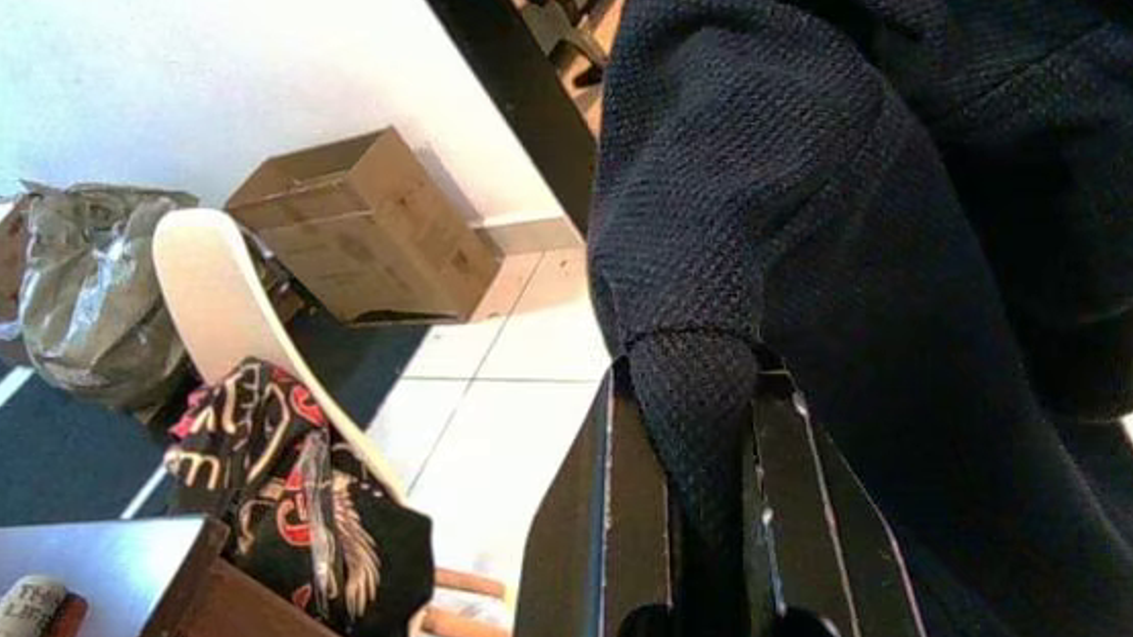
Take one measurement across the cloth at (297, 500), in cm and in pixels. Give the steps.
Actual size ≈ 28.4 cm
Edge pixels: (190, 403), (421, 611)
Size in pixels = √((421 − 190)² + (611 − 403)²) = 311 px
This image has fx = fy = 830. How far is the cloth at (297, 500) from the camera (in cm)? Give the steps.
Distance = focal length × actual size ÷ size in pixels = 830 × 28.4 ÷ 311 = 75.8 cm
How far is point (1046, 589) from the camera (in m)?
0.116
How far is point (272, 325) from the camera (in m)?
0.714
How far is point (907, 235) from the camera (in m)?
0.096
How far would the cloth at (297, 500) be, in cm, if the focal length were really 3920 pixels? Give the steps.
Distance = focal length × actual size ÷ size in pixels = 3920 × 28.4 ÷ 311 = 358.0 cm
